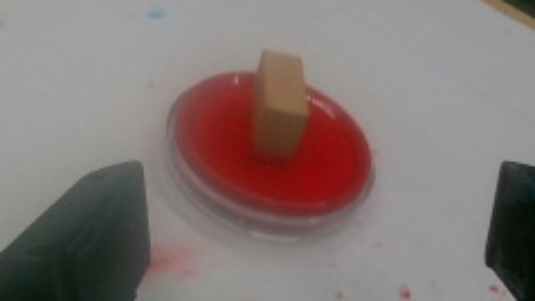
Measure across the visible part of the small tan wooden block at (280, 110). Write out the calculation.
Real size ≈ 3.9 cm
Edge pixels: (278, 160), (284, 55)
Size in the image = √((284 − 278)² + (160 − 55)²) = 105 px
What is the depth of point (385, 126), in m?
0.237
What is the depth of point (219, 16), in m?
0.263
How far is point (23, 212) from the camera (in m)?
0.148
